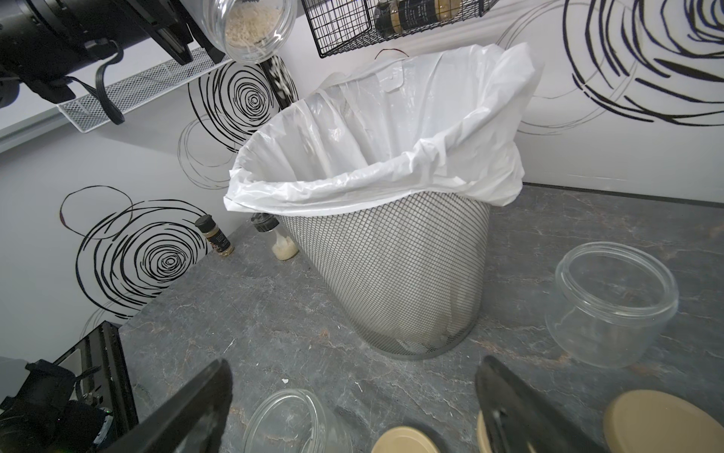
Should the end effector go left or right so it's aligned with the round tan lid at (652, 422)?

Right.

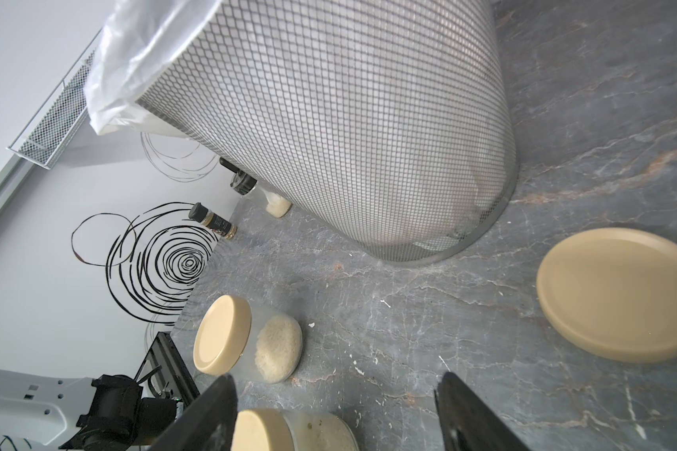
Should the end effector go left or right so it's aligned with the tan lid at (625, 289)?

Right.

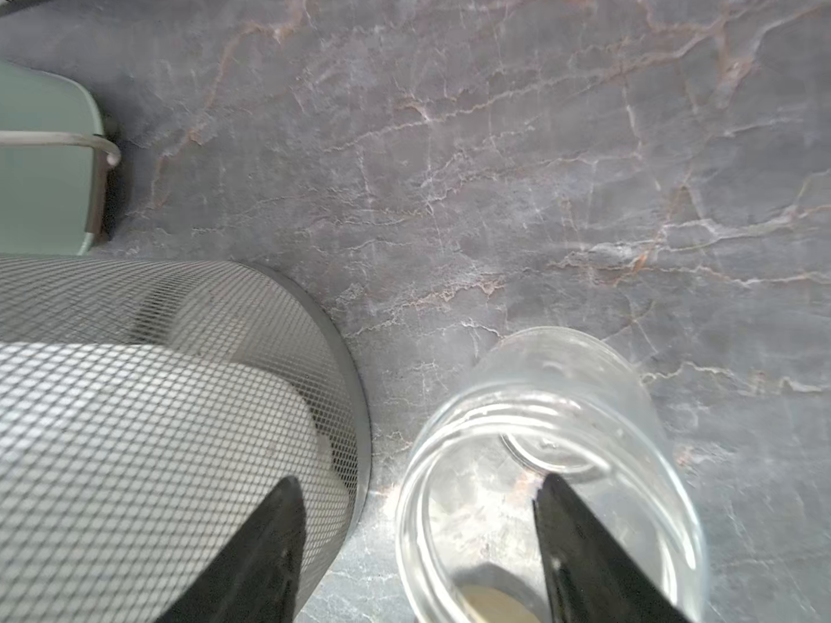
Should the end effector go left or right so it's aligned with the jar at (472, 568)?

Right.

